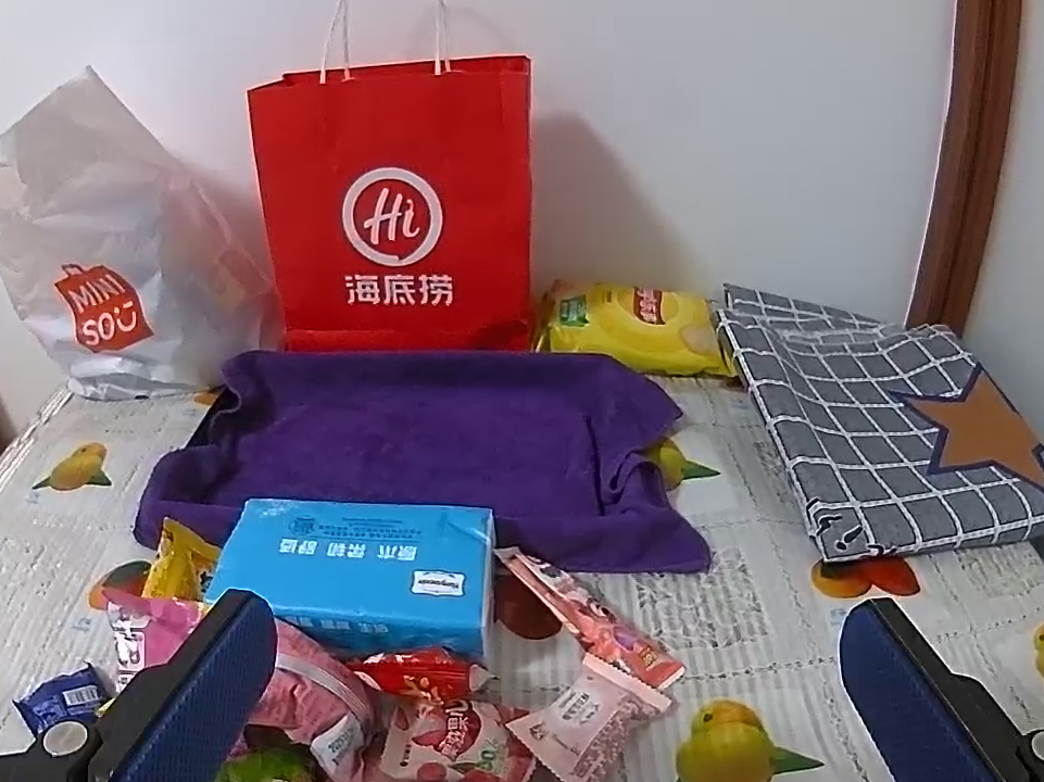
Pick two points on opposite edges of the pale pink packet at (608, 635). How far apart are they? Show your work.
Real size ≈ 12.4 cm
Endpoints: (496, 550), (671, 683)
Apparent size = sqrt((671 - 496)^2 + (683 - 550)^2) = 220 px
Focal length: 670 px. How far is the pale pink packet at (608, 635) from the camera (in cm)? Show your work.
Depth = focal length * real size / apparent size = 670 * 12.4 / 220 = 37.8 cm
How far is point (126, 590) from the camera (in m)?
0.372
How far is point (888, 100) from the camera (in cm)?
59.0
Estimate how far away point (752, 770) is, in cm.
29.7
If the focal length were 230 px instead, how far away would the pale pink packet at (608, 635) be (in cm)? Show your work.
Depth = focal length * real size / apparent size = 230 * 12.4 / 220 = 13.0 cm
